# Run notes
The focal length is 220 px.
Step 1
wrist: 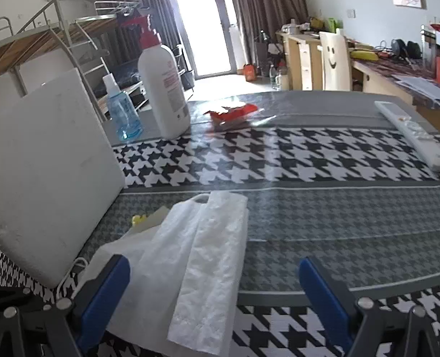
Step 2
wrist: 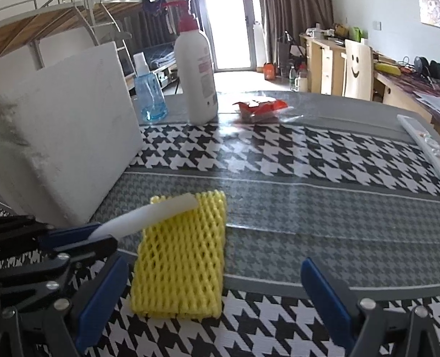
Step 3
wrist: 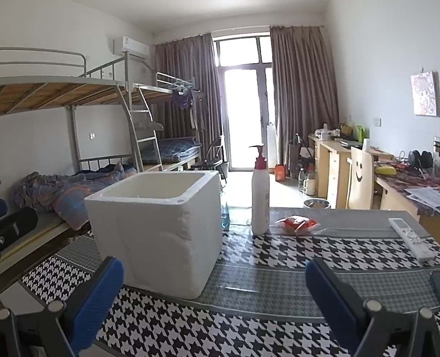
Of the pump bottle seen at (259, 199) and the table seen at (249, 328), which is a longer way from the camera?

Of the pump bottle seen at (259, 199) and the table seen at (249, 328), the camera is farther from the pump bottle.

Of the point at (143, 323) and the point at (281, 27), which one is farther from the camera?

Between the point at (281, 27) and the point at (143, 323), the more distant from the lens is the point at (281, 27).

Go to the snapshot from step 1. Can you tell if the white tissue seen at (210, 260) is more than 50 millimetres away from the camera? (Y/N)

Y

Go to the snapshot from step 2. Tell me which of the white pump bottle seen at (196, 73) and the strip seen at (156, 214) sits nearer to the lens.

The white pump bottle seen at (196, 73) and the strip seen at (156, 214) differ in depth, and the closer of them is the strip.

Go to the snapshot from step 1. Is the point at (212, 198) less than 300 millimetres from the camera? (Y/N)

Y

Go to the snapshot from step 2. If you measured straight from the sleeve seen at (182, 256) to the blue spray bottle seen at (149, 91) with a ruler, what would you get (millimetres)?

The distance from the sleeve seen at (182, 256) to the blue spray bottle seen at (149, 91) is 304 millimetres.

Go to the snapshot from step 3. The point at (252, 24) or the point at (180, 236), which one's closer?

Of the point at (180, 236) and the point at (252, 24), the camera is closer to the point at (180, 236).

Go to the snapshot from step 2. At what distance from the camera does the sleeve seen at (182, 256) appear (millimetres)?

The depth of the sleeve seen at (182, 256) is 152 millimetres.

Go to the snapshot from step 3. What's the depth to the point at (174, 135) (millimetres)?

The camera is separated from the point at (174, 135) by 4182 millimetres.

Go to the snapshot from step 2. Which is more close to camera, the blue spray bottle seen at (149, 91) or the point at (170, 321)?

Checking the blue spray bottle seen at (149, 91) against the point at (170, 321), the one with less depth is the point at (170, 321).

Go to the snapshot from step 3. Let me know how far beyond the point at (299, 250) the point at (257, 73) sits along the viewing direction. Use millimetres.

The point at (257, 73) is more remote from the camera than the point at (299, 250) by 3295 millimetres.

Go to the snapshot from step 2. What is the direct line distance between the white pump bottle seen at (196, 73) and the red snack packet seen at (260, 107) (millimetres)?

A string stretched from the white pump bottle seen at (196, 73) to the red snack packet seen at (260, 107) would measure 104 millimetres.

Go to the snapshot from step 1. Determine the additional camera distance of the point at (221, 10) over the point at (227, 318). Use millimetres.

Behind the point at (227, 318), at a greater camera distance, sits the point at (221, 10), by 2764 millimetres.

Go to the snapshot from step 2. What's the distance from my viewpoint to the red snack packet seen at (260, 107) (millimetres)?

The camera sees the red snack packet seen at (260, 107) at a depth of 305 millimetres.

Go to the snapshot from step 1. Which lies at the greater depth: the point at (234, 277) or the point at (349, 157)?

Between the point at (234, 277) and the point at (349, 157), the more distant from the lens is the point at (349, 157).

